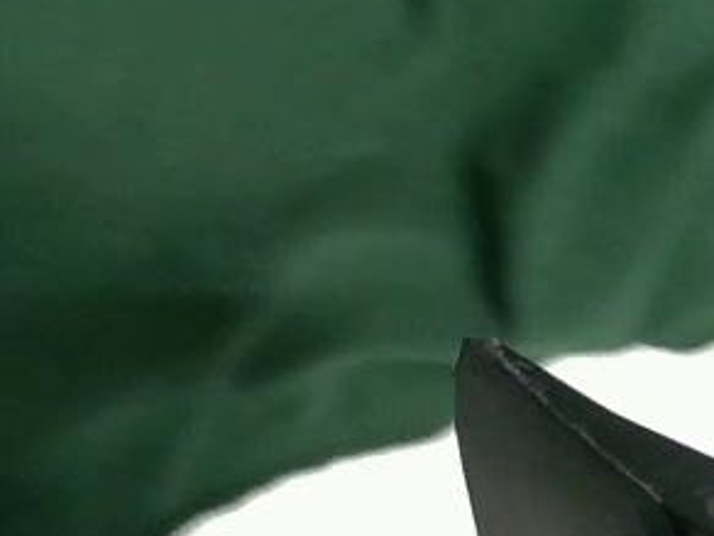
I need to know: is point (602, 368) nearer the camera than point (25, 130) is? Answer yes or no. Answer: No.
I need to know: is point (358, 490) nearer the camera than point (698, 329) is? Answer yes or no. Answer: Yes.
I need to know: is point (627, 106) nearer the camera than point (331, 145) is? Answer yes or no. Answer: No.
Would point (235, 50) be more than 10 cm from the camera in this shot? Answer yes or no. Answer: Yes.
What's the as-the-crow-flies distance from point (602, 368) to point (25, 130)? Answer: Roughly 17.3 cm.
